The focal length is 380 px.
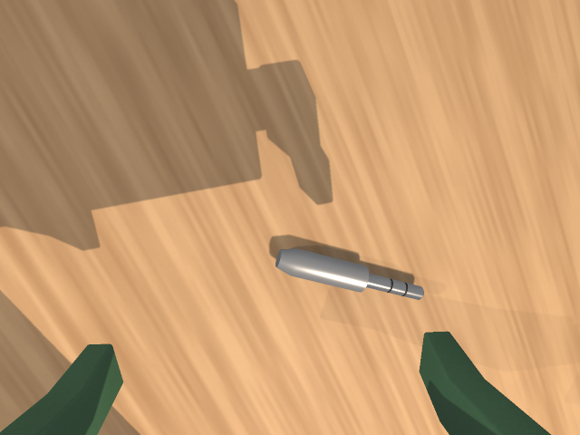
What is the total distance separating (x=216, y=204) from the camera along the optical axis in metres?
0.157

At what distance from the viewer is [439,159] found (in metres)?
0.170

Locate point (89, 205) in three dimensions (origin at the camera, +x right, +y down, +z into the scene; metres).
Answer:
(-0.079, -0.005, 0.148)

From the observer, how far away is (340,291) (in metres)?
0.173

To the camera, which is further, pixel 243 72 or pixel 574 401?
pixel 574 401

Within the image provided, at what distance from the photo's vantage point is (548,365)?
0.662ft

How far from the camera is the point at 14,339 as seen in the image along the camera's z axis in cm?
15.2

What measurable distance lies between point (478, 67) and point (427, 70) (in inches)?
0.95

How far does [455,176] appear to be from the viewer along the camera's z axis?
0.173 metres

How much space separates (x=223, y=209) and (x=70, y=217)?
0.059m

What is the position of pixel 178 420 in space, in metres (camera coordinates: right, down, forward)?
(-0.051, 0.092, 0.171)

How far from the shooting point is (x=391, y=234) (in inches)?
6.79

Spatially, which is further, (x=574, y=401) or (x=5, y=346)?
(x=574, y=401)

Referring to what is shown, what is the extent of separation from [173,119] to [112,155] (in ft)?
0.089

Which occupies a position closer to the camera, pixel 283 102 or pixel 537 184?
pixel 283 102

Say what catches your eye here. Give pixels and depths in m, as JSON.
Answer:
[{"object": "plug", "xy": [340, 274], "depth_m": 0.159}]

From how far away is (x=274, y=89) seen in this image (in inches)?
6.00

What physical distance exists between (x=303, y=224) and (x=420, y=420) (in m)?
0.122
